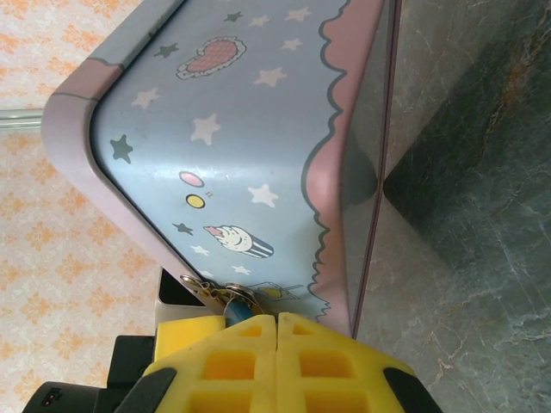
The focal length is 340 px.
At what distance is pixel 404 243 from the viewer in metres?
0.224

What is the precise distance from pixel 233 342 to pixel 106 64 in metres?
0.075

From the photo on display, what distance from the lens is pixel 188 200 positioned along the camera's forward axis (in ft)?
0.269

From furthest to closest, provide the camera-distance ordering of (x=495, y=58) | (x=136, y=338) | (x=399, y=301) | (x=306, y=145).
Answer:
1. (x=399, y=301)
2. (x=136, y=338)
3. (x=495, y=58)
4. (x=306, y=145)

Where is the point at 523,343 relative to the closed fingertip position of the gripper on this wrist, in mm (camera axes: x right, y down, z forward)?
(96, 20, 38)

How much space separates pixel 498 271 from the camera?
0.464 ft

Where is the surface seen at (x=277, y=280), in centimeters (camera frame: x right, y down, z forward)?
(0.0, 2.5, 10.8)

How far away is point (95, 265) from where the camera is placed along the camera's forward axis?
0.679 meters

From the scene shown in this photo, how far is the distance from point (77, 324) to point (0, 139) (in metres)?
0.436

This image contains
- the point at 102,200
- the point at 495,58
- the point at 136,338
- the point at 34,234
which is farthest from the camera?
the point at 34,234

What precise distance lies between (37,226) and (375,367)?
809mm

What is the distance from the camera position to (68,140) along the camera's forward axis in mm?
78

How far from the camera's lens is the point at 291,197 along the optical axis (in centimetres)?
7.1

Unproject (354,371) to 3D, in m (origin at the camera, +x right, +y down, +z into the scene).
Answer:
(0.015, 0.033, 0.065)

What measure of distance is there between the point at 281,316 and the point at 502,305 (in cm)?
10.8

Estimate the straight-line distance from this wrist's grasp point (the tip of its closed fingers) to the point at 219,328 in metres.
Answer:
0.037

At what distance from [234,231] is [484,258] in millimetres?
121

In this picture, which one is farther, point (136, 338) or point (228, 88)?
point (136, 338)

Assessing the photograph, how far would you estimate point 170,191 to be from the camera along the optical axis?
0.080m

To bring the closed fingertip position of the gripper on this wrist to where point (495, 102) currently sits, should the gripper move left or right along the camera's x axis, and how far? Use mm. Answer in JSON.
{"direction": "right", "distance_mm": 87}

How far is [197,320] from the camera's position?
0.415ft

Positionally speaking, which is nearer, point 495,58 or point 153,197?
point 153,197

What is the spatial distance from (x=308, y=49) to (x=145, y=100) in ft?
0.132

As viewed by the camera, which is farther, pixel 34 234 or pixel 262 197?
pixel 34 234

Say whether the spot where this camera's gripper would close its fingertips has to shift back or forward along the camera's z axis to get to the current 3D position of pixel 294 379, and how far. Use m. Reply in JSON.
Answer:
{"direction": "back", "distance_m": 0.034}

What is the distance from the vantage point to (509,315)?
0.137m

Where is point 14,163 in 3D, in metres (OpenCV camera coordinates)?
(-0.566, -0.087, 0.713)
